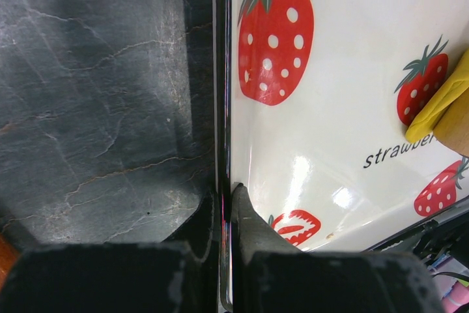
Ignoring sideways offset, the riveted wooden handle near (468, 128) is ahead of the fingertips along the gripper's axis by 5.1 centimeters.
Relative to my fingers, the riveted wooden handle near (468, 128) is on my right.
